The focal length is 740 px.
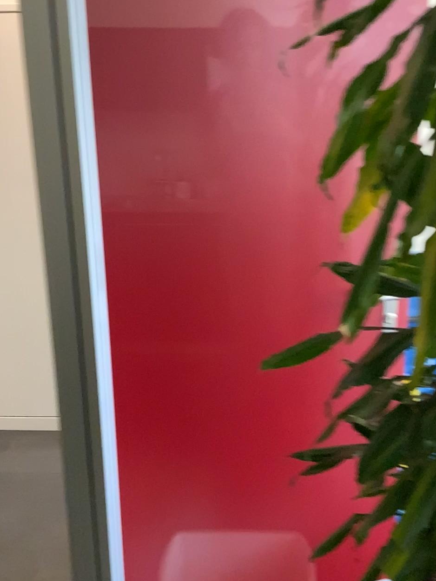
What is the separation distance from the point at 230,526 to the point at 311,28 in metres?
1.33

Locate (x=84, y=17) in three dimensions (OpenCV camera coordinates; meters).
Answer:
(-0.28, -0.57, 1.57)

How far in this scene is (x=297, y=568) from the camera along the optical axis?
7.19 feet

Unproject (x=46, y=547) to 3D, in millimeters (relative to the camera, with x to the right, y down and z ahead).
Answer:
(-611, 914, 2624)

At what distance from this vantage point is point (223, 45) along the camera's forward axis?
67.3 inches

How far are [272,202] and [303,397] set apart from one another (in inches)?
22.0

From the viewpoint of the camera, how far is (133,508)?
194cm

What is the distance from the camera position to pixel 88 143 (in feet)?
5.04

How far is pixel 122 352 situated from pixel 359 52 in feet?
3.10

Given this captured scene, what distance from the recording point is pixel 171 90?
1.70 m

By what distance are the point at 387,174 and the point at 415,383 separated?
358 millimetres

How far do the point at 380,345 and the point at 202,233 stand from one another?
89 cm

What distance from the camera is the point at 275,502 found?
2.09 m

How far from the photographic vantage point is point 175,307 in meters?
1.84

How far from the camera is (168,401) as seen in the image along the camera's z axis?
6.22 ft

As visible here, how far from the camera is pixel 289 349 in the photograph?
1098mm

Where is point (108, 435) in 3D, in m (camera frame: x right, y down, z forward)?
(-0.27, 0.36, 1.84)
